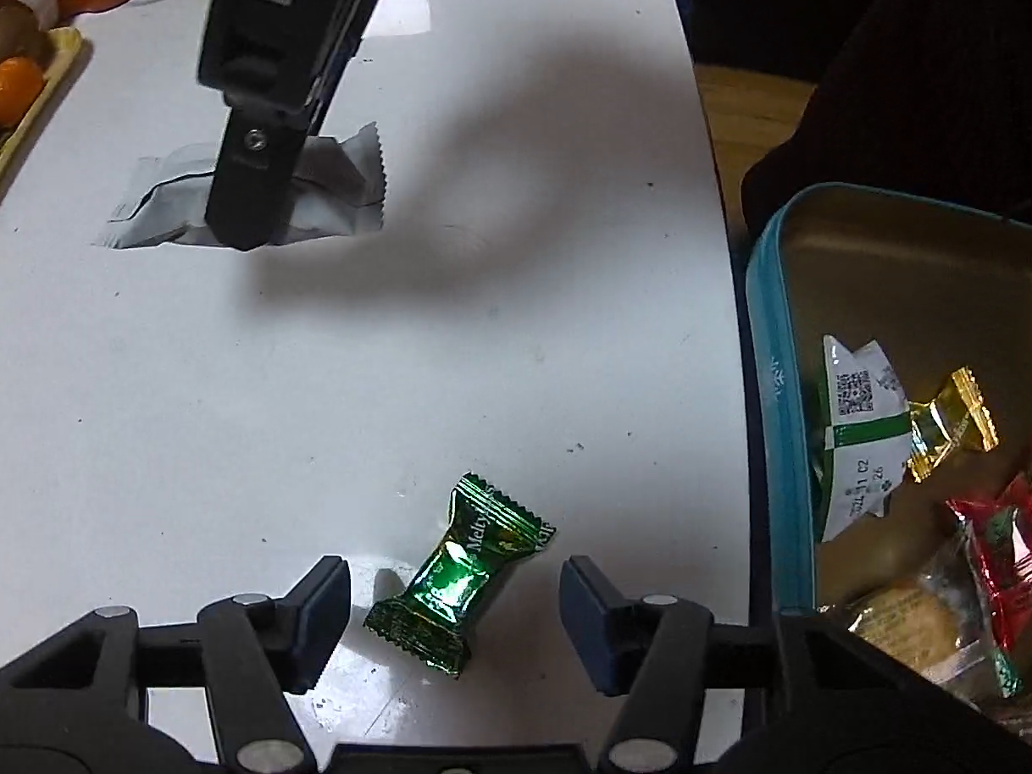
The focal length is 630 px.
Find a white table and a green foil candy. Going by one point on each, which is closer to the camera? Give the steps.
White table: pixel (198, 397), depth ≈ 22.2 cm
Green foil candy: pixel (462, 574), depth ≈ 18.9 cm
Depths: 18.9 < 22.2
Closer to the camera: green foil candy
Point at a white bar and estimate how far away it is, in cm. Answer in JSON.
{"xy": [341, 179], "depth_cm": 15.1}
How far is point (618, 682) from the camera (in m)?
0.102
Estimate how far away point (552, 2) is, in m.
0.273
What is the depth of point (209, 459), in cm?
21.5
